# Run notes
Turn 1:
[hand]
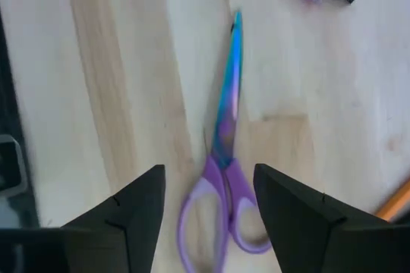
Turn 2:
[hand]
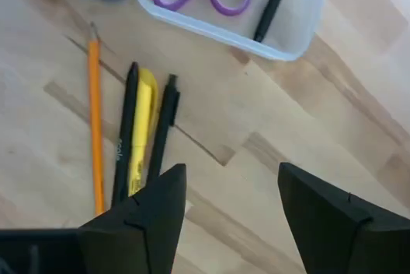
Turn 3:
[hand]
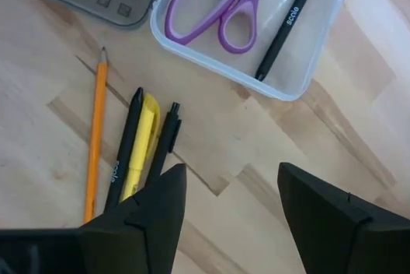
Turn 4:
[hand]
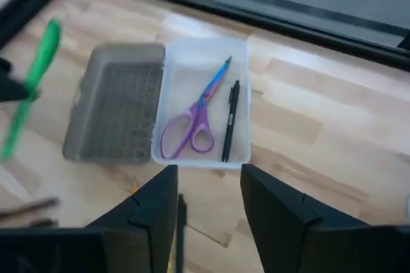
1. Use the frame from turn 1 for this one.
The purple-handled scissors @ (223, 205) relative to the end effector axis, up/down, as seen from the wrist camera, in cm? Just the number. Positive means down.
5.8
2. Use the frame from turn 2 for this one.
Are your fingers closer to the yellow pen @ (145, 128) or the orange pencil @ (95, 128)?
yellow pen
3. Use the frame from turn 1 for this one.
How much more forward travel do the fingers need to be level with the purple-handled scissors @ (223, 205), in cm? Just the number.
6.0
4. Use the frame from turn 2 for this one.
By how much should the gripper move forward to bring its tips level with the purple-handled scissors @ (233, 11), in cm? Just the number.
13.0
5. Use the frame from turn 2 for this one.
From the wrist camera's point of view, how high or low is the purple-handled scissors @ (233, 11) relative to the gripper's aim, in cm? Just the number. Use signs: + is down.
-7.7
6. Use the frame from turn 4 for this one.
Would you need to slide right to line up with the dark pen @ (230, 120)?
Yes.
